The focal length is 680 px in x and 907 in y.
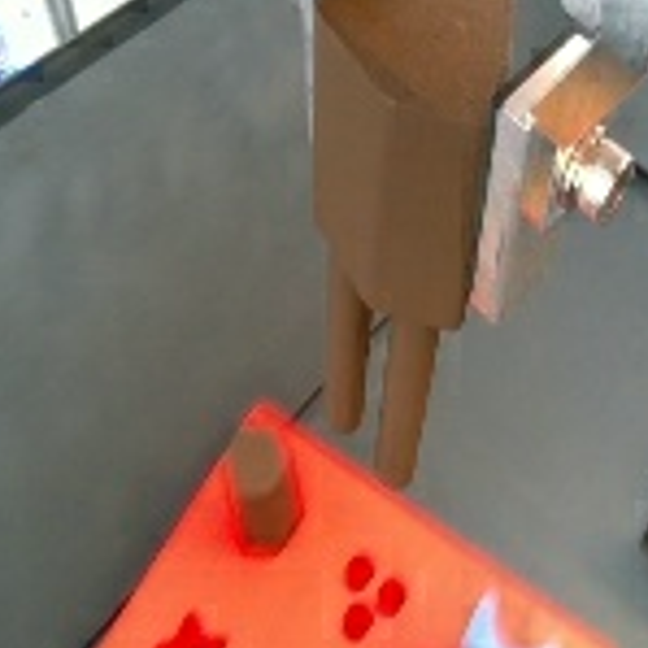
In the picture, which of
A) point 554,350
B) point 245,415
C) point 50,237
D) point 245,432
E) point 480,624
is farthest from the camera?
point 554,350

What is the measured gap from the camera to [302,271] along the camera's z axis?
0.470 meters

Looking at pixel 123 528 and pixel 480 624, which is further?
pixel 123 528

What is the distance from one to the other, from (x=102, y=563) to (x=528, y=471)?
0.884ft

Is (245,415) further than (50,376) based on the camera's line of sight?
Yes

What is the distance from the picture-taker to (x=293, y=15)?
466 mm

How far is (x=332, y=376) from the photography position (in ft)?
0.635

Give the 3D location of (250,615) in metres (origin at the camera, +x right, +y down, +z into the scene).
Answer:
(-0.038, 0.115, 0.361)

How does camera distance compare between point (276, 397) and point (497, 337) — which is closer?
point (276, 397)

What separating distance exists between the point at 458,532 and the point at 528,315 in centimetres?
14.7

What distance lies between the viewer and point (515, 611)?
33.4 cm

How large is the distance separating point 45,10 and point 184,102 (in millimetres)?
203

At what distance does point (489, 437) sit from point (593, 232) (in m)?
0.177

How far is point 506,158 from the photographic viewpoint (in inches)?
4.34

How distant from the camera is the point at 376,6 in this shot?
0.442ft

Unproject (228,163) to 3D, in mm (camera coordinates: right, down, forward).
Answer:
(-61, -77, 444)

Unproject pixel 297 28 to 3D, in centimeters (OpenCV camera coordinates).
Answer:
(-1.7, -15.1, 46.7)

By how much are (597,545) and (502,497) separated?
63 millimetres

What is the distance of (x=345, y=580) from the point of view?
37.2 centimetres

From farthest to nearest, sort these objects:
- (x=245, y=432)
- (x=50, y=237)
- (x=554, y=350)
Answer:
(x=554, y=350), (x=50, y=237), (x=245, y=432)

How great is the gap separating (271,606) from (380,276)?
0.260 meters

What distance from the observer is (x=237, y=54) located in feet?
1.466

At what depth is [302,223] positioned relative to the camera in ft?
1.541
